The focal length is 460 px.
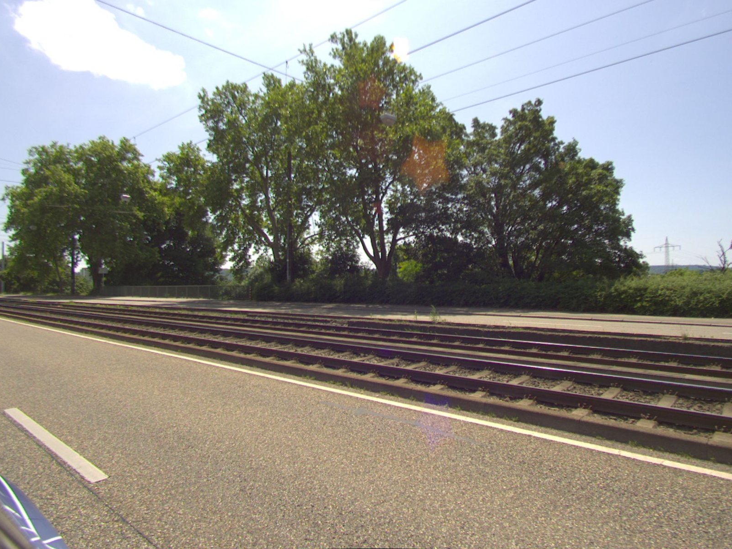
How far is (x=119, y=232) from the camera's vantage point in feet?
182

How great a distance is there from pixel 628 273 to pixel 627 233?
2.47 metres

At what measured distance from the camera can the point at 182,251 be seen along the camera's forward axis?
233 ft

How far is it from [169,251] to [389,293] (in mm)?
50846

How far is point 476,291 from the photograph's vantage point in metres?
24.6

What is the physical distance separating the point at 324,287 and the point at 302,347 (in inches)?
805

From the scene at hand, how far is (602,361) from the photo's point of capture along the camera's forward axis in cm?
941

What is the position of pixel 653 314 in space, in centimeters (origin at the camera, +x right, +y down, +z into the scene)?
(1182, 158, 1844)

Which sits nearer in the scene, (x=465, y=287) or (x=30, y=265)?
(x=465, y=287)

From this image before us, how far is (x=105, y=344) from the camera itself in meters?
12.5

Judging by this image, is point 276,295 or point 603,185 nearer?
point 603,185

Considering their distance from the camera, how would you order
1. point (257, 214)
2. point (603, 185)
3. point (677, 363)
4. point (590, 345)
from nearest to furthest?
point (677, 363), point (590, 345), point (603, 185), point (257, 214)

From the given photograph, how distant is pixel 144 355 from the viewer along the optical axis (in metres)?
10.5

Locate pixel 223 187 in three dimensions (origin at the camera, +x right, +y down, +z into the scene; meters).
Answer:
(-10.47, -6.22, 33.80)

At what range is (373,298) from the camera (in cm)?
2852

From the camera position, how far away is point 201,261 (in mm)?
73607

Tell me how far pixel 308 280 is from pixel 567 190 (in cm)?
2254

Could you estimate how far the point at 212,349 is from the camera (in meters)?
11.2

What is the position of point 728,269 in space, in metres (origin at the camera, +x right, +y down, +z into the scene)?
(15.97, -0.23, 19.74)

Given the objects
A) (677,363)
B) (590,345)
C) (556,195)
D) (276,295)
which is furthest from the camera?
(276,295)

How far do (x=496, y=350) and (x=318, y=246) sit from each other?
33737 millimetres

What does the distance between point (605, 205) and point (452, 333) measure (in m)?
17.8
